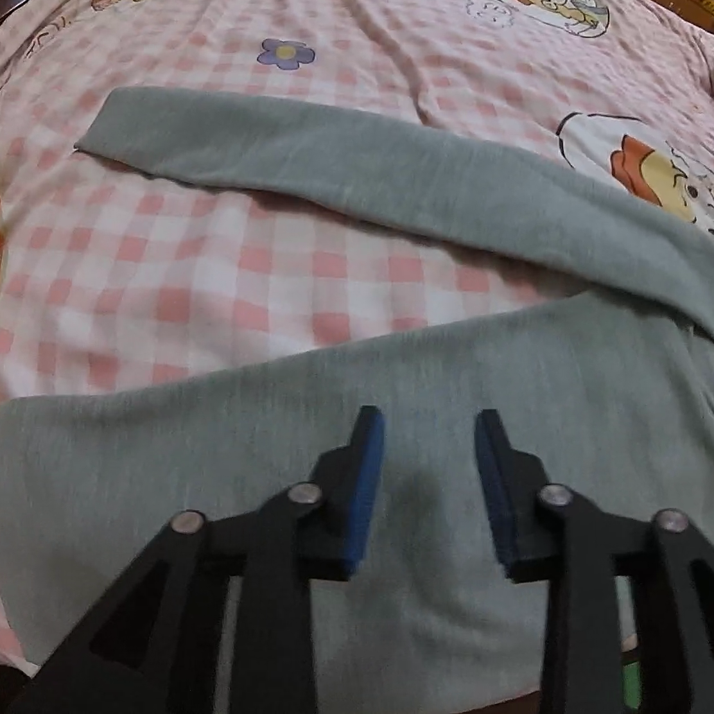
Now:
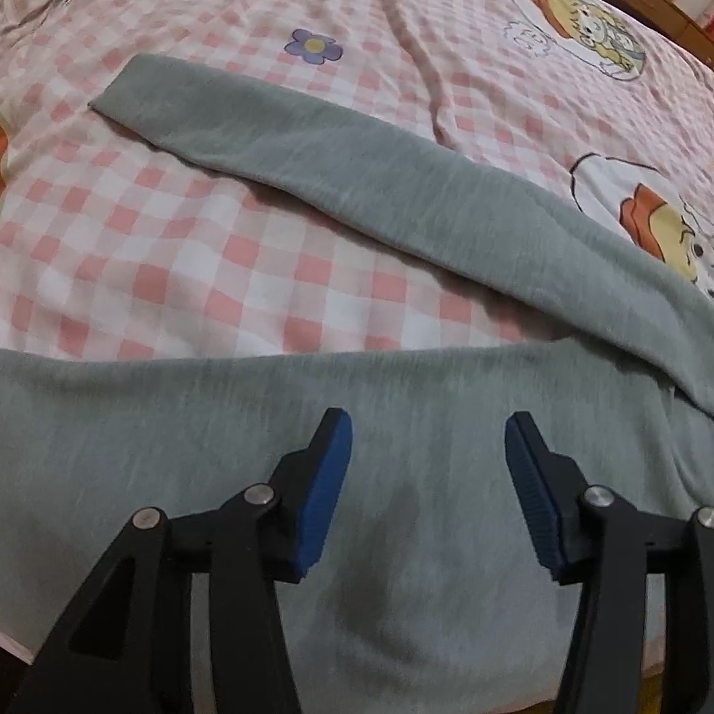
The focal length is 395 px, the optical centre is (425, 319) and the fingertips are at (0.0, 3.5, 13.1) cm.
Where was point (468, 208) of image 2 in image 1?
[467, 183]
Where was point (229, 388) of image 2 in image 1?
[270, 391]
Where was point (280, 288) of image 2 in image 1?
[301, 287]
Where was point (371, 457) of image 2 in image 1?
[418, 435]
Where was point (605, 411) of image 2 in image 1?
[631, 358]
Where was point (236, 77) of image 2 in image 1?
[217, 95]
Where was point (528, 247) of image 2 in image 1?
[531, 211]
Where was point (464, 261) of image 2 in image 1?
[473, 233]
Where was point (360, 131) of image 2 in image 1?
[349, 126]
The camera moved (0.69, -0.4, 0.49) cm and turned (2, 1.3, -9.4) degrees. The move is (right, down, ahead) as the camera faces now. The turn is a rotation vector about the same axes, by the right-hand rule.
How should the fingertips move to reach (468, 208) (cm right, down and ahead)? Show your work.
Match in image 1: (467, 183)
Lens distortion: too large to triangulate
Estimated depth ≈ 21.6 cm
Right of the camera ≈ 2.4 cm
Down from the camera ≈ -6.3 cm
From the fingertips = (right, down, depth) - fingertips = (2.4, -6.3, 21.6) - (0.0, 3.5, 13.1) = (2.4, -9.8, 8.5) cm
Would the fingertips close on that exact spot? no
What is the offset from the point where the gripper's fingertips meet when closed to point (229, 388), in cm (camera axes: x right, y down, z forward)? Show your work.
Match in image 1: (270, 391)
Lens distortion: too large to triangulate
Estimated depth ≈ 13.5 cm
Right of the camera ≈ -7.4 cm
Down from the camera ≈ 2.6 cm
From the fingertips = (right, down, depth) - fingertips = (-7.4, 2.6, 13.5) - (0.0, 3.5, 13.1) = (-7.4, -0.9, 0.4) cm
Would the fingertips close on that exact spot? no
